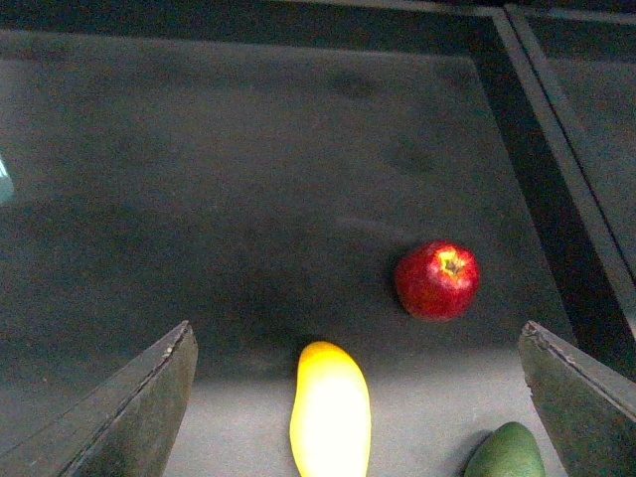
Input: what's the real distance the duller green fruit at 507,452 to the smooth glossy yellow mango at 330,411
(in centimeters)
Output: Approx. 14.2 cm
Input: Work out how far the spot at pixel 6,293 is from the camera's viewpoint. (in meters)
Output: Approx. 0.355 m
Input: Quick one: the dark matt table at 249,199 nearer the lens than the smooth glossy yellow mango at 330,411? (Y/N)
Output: N
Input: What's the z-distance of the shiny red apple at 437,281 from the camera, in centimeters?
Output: Approx. 33.2 cm
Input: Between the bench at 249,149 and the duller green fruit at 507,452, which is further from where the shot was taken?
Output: The bench
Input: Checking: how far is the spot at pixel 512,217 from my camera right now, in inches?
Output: Approx. 18.1 in
